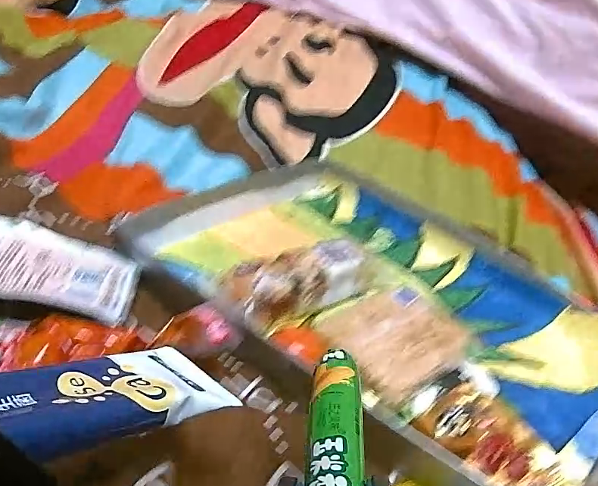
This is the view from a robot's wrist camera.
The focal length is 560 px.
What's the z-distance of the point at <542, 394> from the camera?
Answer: I'd estimate 0.372 meters.
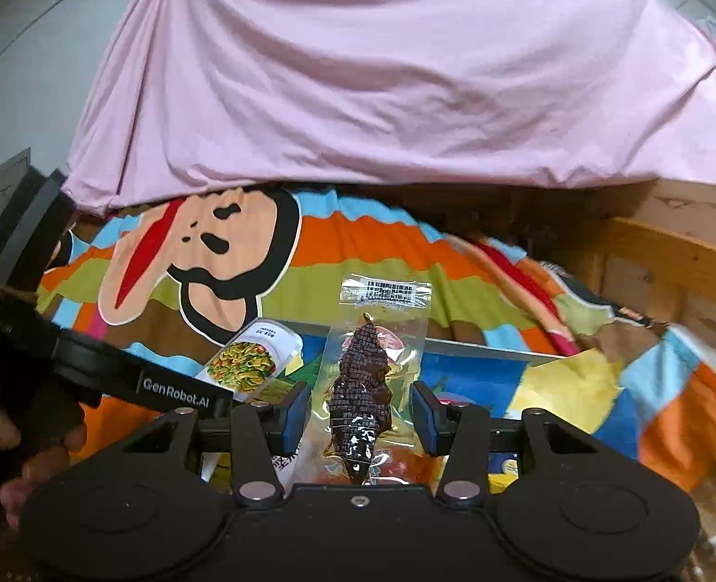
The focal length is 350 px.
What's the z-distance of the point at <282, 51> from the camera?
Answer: I'd estimate 0.515 meters.
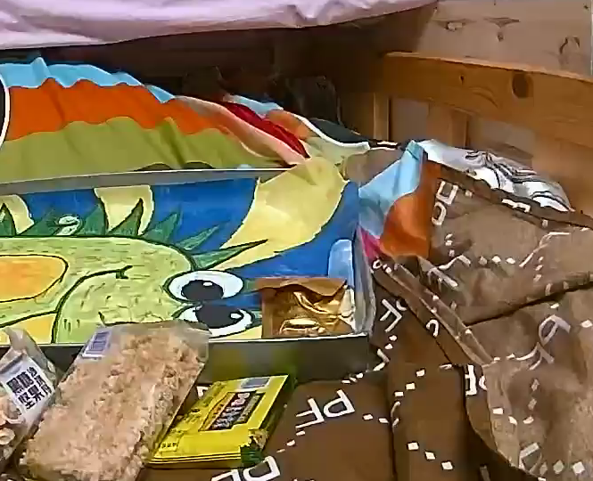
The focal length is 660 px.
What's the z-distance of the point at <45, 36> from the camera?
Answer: I'd estimate 0.757 meters.
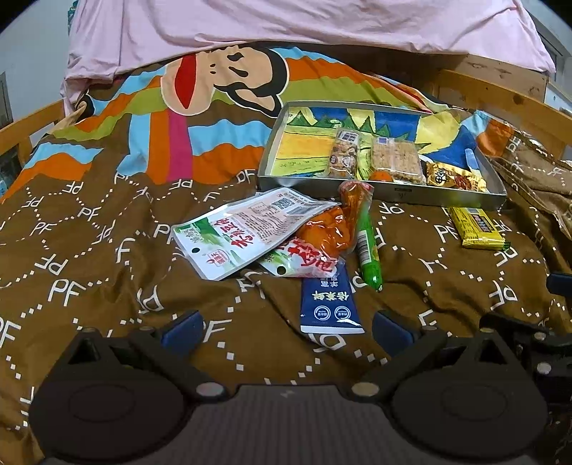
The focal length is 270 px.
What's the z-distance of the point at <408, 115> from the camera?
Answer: I'd estimate 0.446 meters.
